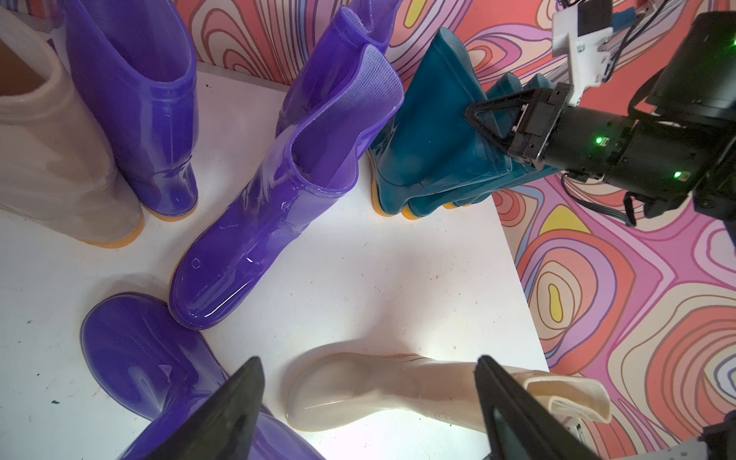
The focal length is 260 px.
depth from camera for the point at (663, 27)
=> 20.8 inches
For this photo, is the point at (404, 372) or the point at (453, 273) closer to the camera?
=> the point at (404, 372)
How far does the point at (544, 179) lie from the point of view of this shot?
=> 28.2 inches
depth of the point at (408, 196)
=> 18.1 inches
